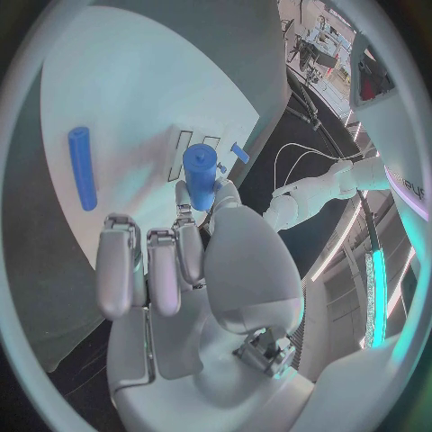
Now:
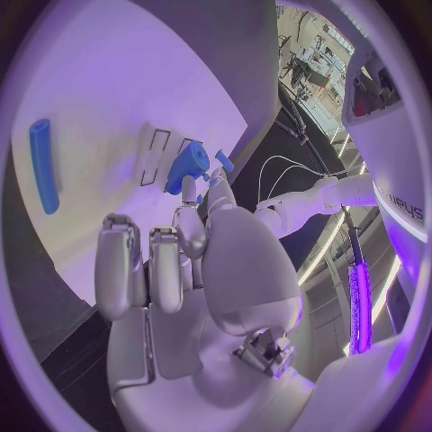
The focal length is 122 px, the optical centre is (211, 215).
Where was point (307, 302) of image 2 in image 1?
[325, 294]
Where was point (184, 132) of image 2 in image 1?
[205, 131]
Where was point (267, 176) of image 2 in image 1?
[282, 164]
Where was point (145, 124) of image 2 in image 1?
[170, 127]
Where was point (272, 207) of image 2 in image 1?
[288, 193]
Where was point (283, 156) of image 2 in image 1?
[297, 143]
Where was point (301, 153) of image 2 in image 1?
[315, 138]
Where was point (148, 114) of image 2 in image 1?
[172, 118]
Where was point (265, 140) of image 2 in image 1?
[277, 128]
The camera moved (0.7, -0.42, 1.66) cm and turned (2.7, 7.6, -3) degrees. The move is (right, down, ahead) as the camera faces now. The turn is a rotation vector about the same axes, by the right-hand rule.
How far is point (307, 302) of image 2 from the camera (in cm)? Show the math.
Match in image 1: (325, 294)
Lens distortion: too large to triangulate
Depth by eye ≈ 199.2 cm
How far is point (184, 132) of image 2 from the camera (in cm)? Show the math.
Match in image 1: (205, 131)
Lens distortion: too large to triangulate
Depth by eye ≈ 13.3 cm
